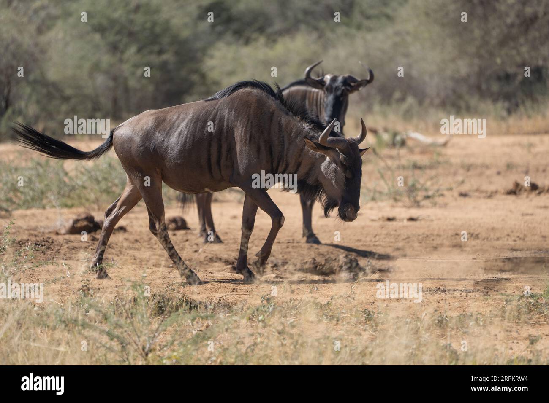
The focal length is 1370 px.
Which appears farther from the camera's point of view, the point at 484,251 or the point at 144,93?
the point at 144,93

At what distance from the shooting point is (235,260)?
14750 mm

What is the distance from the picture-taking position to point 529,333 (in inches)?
380

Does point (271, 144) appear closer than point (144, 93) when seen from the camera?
Yes

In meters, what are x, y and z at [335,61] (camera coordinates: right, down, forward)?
(2.10, -4.79, 46.69)

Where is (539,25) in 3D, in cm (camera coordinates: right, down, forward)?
(704, -469, 3625)

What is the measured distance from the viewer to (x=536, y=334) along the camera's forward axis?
956 centimetres

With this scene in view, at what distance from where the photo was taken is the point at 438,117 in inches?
1420

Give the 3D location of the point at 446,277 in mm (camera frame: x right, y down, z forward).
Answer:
(1640, 724, 13062)

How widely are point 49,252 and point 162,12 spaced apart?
33.8 metres

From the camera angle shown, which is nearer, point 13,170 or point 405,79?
point 13,170

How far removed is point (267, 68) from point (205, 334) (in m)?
40.0

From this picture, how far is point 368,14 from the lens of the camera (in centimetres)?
5794

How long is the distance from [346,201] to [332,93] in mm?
5393

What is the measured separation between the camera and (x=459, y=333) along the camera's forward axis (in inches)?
371

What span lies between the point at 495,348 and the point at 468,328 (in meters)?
0.67

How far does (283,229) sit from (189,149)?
19.1 feet

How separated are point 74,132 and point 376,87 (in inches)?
567

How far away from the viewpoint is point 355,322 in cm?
969

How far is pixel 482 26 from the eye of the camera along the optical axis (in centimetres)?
3712
